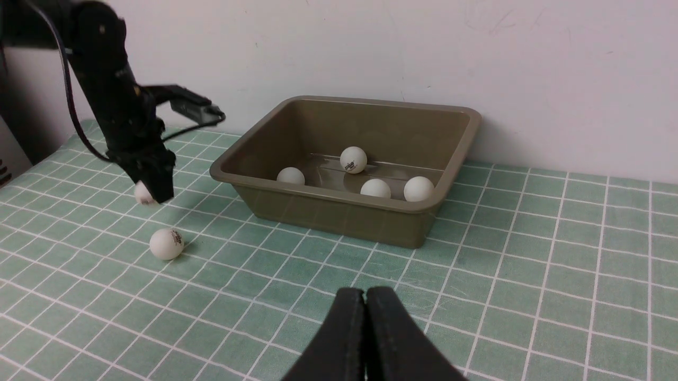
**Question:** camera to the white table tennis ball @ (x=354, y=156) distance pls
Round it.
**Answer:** 0.70 metres.

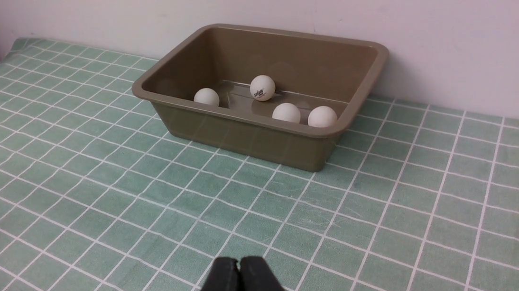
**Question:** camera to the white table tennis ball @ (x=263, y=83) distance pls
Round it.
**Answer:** 0.61 metres.

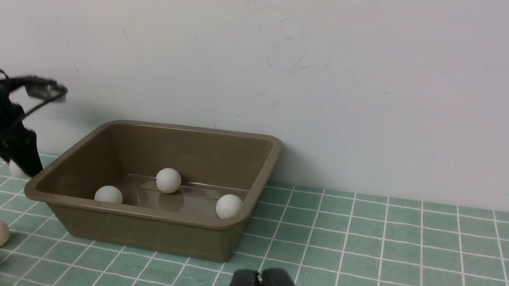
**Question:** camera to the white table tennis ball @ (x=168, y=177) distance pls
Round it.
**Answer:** 0.71 metres.

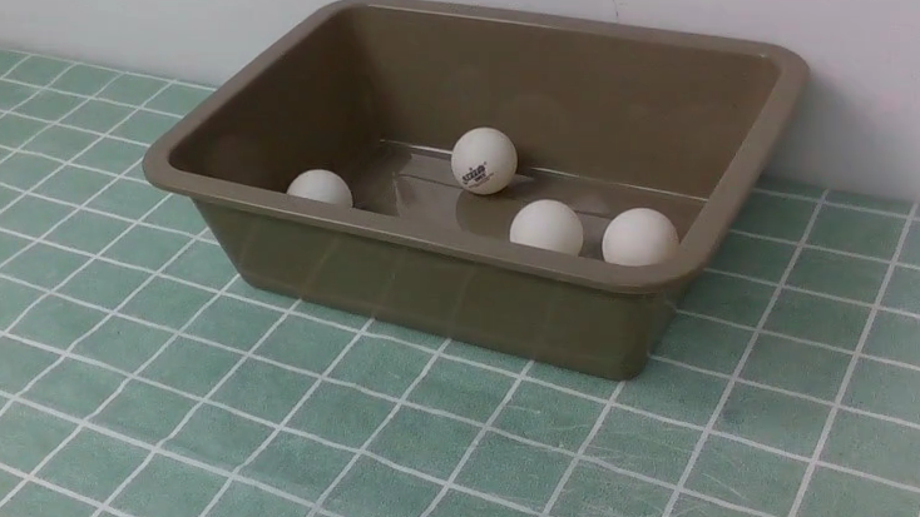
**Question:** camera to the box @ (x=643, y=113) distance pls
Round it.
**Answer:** 0.67 metres.

